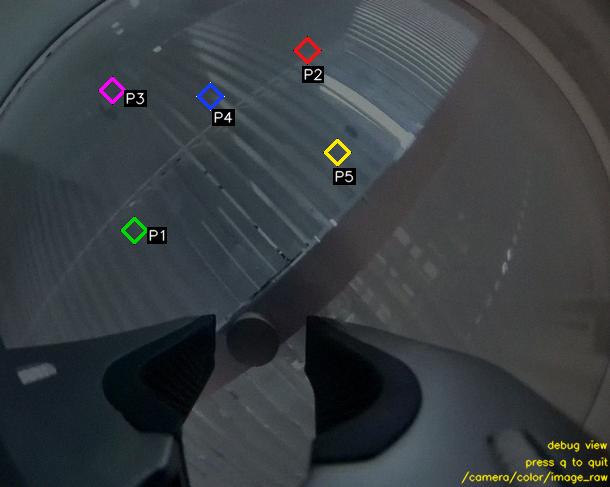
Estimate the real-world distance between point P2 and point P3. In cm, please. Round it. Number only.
29

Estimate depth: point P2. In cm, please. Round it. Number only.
18

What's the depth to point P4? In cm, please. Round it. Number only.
16

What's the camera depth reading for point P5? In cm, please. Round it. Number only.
17

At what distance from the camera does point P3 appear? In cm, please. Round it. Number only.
14

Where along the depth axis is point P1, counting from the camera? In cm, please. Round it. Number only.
14

